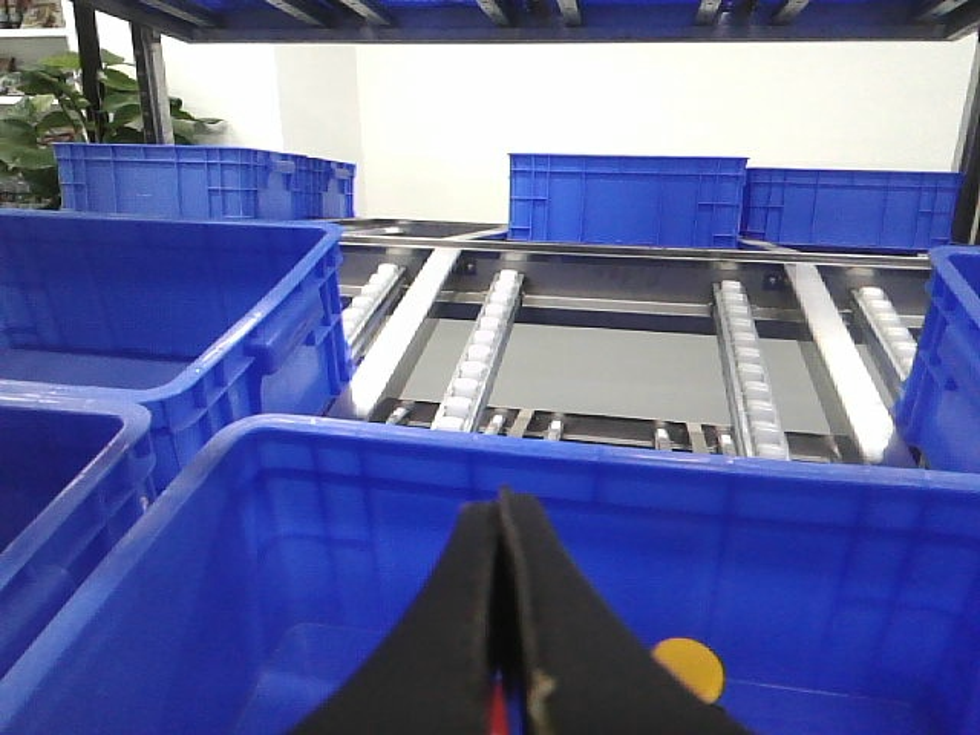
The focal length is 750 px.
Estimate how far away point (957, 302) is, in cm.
58.8
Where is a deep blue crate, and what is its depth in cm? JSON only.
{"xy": [631, 199], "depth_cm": 142.6}
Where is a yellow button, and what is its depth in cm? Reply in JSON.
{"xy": [689, 659], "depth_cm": 38.8}
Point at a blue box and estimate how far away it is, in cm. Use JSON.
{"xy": [175, 182], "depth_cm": 154.6}
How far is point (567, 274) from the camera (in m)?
1.084
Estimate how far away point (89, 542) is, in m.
0.391
